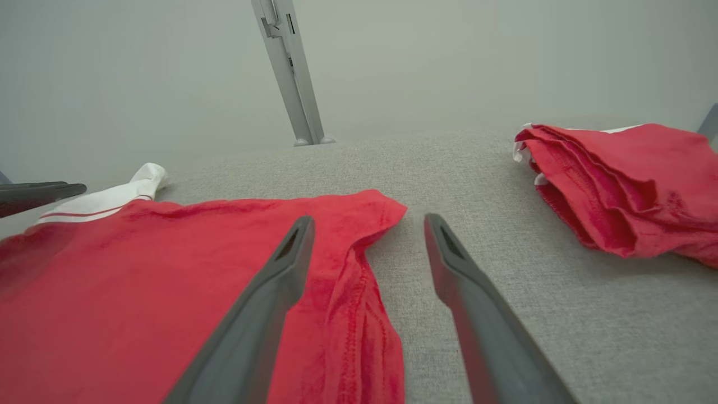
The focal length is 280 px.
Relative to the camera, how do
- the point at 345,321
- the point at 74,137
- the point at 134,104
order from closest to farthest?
the point at 345,321, the point at 134,104, the point at 74,137

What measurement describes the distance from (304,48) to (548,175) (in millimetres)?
530

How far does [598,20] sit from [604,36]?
3.8 centimetres

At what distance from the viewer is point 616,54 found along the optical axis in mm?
530

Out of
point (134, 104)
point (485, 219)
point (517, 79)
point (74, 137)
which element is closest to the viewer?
point (485, 219)

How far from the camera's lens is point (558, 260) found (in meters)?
0.183

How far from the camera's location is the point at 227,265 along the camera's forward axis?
0.705 feet

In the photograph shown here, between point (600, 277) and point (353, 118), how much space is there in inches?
22.32

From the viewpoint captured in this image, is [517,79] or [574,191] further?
[517,79]

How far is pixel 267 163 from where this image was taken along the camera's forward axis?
35.7 centimetres

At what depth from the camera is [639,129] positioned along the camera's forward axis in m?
0.238

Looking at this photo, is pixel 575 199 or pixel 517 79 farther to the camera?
pixel 517 79

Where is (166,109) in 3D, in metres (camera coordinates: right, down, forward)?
(-0.475, -0.228, 0.671)

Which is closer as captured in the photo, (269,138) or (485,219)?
(485,219)

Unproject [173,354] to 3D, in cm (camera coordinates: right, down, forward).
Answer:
(-11.5, 9.6, 16.8)

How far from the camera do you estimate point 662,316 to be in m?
0.147

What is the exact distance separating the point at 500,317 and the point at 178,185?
0.375 meters

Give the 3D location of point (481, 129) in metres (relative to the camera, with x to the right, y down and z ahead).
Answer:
(0.161, -0.094, 0.359)

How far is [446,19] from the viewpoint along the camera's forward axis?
514 mm

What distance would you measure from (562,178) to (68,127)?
3.527 ft

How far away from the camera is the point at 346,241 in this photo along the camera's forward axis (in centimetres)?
19.3

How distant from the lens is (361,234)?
0.630 feet

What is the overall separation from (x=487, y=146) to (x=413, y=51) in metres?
0.342
